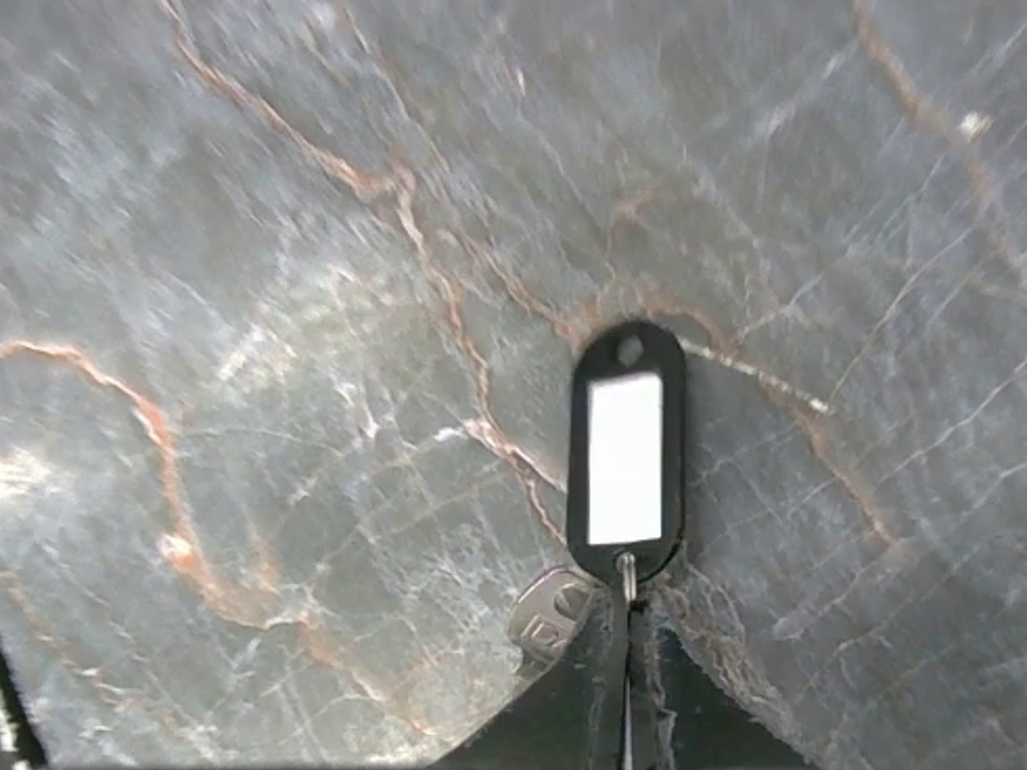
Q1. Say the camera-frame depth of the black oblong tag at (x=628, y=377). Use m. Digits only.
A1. 0.162

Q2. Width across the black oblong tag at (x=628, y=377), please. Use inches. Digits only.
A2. 0.8

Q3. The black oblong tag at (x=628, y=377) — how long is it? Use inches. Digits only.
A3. 1.7

